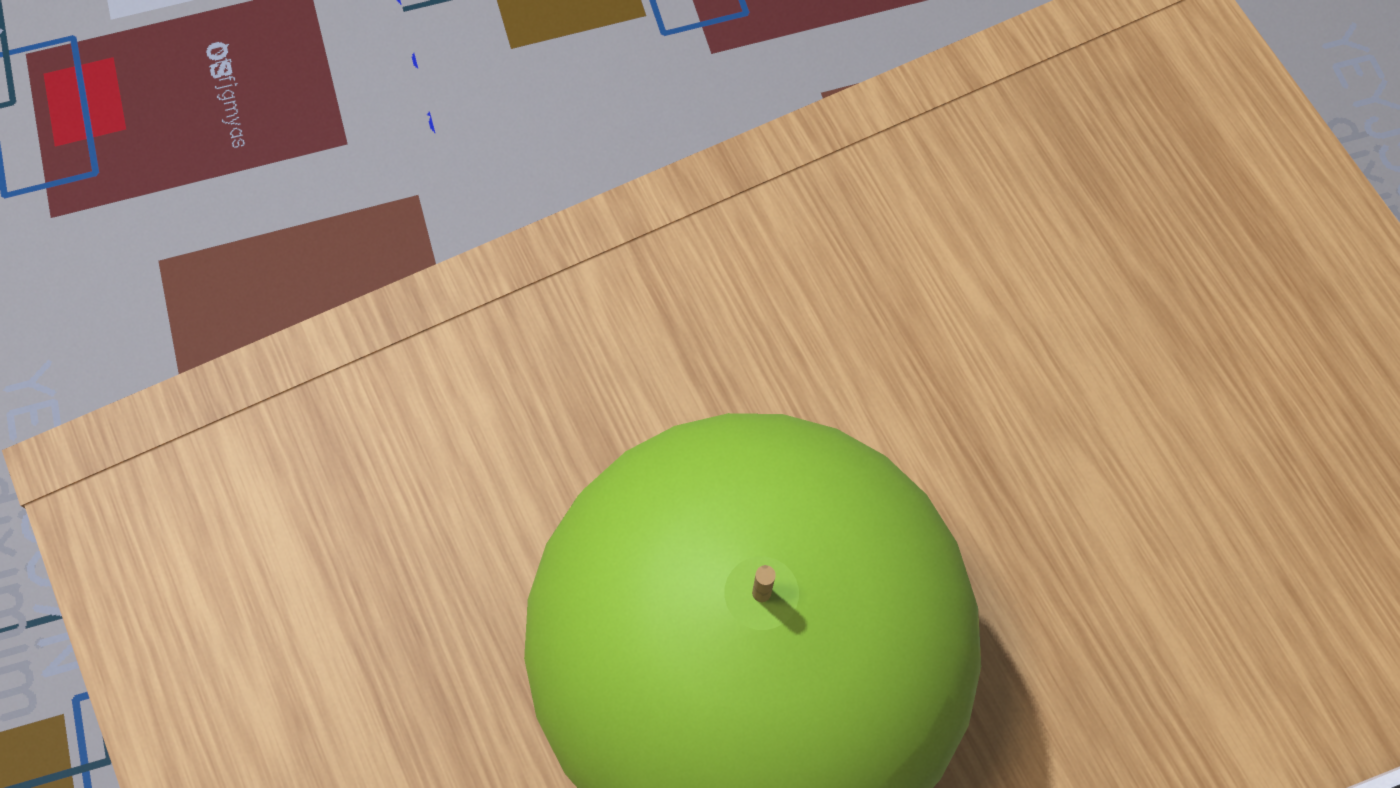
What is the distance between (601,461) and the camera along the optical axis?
0.846ft

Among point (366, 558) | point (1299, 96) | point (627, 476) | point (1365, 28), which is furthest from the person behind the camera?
point (1365, 28)

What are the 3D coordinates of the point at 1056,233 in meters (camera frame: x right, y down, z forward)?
(0.069, -0.031, 0.275)

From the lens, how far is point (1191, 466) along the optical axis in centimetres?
25.8

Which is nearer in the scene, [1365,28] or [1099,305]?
[1099,305]

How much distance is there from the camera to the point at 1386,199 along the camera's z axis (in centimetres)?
80.8

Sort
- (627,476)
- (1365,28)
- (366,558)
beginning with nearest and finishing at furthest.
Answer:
(627,476)
(366,558)
(1365,28)

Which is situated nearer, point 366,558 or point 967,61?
point 366,558

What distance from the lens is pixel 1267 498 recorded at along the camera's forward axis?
0.26 m

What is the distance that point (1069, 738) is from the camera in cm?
24.1

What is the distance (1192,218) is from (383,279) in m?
0.58

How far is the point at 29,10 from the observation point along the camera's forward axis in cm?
84.5

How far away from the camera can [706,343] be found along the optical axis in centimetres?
26.6

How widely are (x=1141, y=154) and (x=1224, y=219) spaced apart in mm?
20

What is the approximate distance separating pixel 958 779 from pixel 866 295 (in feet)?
0.29

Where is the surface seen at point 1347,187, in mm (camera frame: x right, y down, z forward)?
(127, -41, 279)

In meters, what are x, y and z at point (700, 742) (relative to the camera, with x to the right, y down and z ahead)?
(0.000, 0.045, 0.184)

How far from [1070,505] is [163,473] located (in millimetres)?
164

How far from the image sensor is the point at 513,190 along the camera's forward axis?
0.81 m

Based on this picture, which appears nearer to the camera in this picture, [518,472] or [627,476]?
[627,476]

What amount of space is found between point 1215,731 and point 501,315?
0.15 meters

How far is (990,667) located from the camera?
0.24 metres

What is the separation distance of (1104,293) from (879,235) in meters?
0.04
